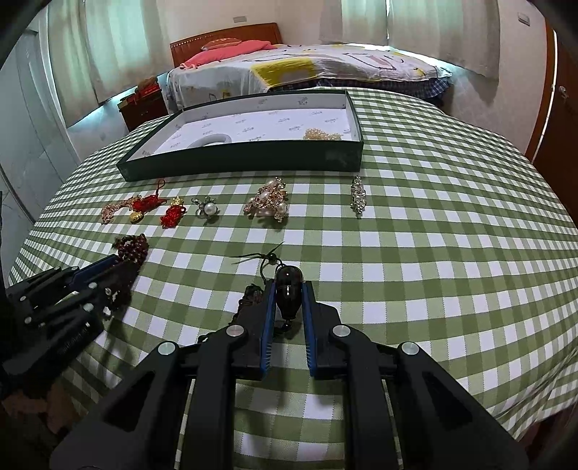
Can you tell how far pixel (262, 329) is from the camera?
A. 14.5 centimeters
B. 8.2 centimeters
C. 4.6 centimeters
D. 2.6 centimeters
B.
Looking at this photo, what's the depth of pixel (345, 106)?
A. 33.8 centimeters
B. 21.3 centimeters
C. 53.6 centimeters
A.
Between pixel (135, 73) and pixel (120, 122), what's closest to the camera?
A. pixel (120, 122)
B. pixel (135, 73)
B.
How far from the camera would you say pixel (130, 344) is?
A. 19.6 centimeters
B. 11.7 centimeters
B.
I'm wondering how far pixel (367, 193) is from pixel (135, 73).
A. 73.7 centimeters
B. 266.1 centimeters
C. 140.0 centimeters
B.
